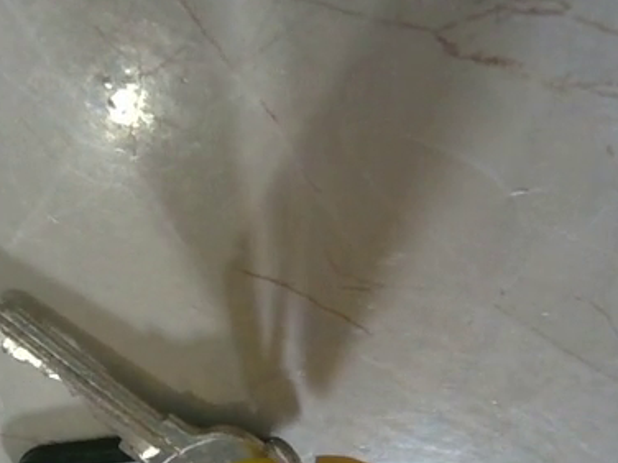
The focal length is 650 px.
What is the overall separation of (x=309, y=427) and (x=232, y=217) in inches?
1.44

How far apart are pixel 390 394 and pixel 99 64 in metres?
0.055

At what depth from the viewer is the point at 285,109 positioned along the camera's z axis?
0.217ft

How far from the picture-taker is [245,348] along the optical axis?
0.086 m

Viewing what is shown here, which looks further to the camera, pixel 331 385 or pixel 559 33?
pixel 331 385

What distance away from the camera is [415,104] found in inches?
2.52

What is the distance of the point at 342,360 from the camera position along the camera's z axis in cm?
8.5

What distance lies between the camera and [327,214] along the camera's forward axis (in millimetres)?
72

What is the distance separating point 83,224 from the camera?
3.07 inches

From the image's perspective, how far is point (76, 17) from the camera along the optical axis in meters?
0.064

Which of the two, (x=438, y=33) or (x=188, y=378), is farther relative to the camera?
(x=188, y=378)

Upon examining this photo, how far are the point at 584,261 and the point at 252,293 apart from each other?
0.126 ft

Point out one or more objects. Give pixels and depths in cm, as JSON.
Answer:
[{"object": "single silver key", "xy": [79, 355], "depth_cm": 9.1}]

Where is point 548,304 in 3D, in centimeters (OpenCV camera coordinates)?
(2.8, 0.8, 7.5)

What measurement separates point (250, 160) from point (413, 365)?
0.034m

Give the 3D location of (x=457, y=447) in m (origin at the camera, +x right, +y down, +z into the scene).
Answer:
(0.021, 0.031, 0.091)

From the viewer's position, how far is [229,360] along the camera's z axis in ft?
0.287
